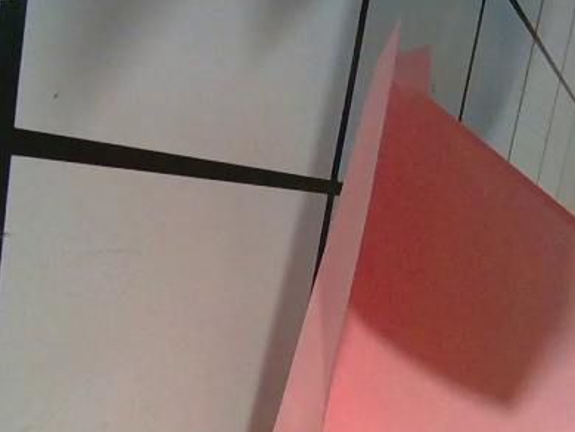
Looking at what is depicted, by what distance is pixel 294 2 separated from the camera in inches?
5.44

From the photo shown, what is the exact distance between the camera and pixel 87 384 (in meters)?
0.107

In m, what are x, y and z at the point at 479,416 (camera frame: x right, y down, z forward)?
(0.041, 0.043, 0.121)

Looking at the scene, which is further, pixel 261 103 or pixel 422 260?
pixel 261 103

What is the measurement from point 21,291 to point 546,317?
0.312ft

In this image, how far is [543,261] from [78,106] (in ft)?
0.284

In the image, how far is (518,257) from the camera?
10.9 cm

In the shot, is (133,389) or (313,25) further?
(313,25)

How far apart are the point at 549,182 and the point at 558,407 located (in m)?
0.377

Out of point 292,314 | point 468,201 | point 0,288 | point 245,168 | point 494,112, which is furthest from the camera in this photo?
point 494,112

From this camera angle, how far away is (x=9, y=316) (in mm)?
91

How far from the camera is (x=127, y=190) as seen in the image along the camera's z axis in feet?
0.350

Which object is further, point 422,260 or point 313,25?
point 313,25

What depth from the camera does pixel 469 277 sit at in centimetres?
11.3

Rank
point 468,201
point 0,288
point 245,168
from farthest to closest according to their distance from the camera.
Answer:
point 245,168 → point 468,201 → point 0,288

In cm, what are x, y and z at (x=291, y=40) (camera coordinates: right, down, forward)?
(0.1, -4.1, 14.0)

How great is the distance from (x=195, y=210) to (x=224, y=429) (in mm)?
61

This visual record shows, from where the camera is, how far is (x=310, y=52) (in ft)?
0.482

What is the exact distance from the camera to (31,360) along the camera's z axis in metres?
0.096

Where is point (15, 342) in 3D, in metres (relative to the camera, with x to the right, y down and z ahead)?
(-0.044, 0.020, 0.093)

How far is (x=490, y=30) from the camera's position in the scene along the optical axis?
0.261 meters

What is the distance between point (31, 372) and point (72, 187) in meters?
0.031

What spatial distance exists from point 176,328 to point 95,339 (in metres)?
0.021
